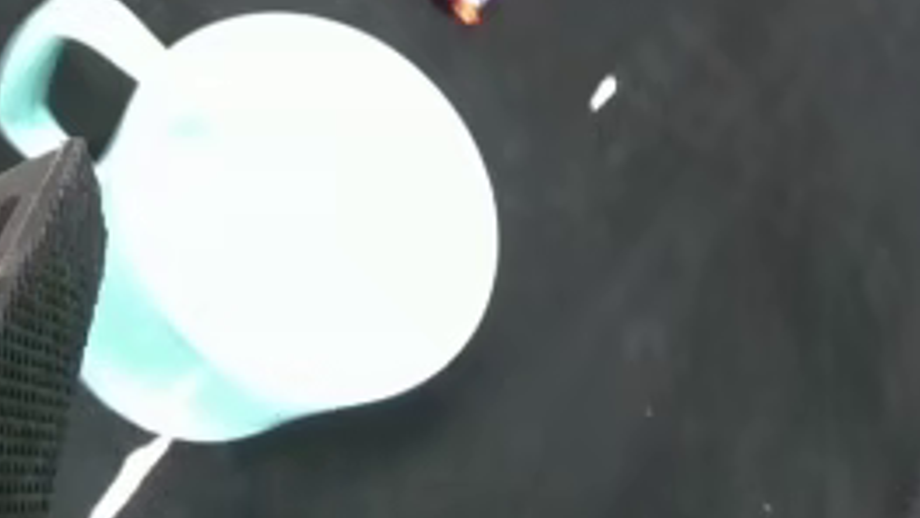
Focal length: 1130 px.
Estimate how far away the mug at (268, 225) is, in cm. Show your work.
True span ≈ 7.6 cm
Edges: (201, 30), (333, 410)
Apparent span = sqrt((333 - 201)^2 + (410 - 30)^2) = 402 px
Distance = focal length * true span / apparent span = 1130 * 7.6 / 402 = 21.4 cm
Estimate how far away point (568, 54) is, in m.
0.387
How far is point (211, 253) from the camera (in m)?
0.204
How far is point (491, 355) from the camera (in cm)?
33.3
